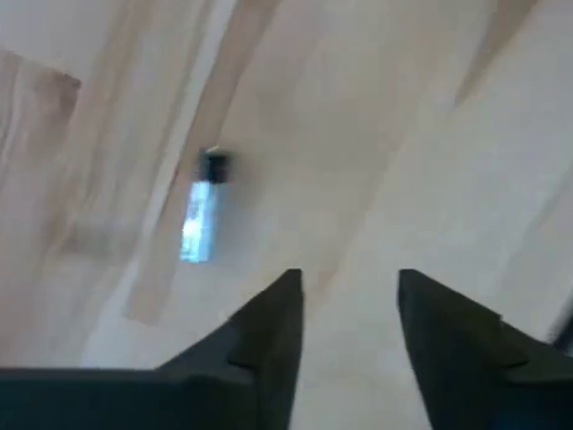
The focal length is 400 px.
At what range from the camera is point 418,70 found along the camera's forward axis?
174 mm

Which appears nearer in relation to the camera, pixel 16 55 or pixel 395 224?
pixel 16 55

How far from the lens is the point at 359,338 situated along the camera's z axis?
0.215 metres

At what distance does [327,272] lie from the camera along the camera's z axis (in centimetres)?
20.1

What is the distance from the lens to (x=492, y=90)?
0.179m

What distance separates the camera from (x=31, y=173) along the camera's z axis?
175 mm

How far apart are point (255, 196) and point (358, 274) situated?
0.216ft

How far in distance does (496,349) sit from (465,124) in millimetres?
147

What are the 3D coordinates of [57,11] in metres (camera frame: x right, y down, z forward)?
(-0.085, -0.076, 0.158)

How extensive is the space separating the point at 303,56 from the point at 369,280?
0.112 m

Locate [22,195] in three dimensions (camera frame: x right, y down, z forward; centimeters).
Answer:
(-11.0, -0.8, 17.7)

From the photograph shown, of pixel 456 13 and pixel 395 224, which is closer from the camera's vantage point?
pixel 456 13

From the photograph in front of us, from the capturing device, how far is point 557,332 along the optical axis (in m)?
0.227

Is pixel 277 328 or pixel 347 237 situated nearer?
pixel 277 328

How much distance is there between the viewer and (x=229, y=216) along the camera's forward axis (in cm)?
18.8

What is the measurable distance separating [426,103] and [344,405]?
171 millimetres

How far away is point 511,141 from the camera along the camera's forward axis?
0.614 ft
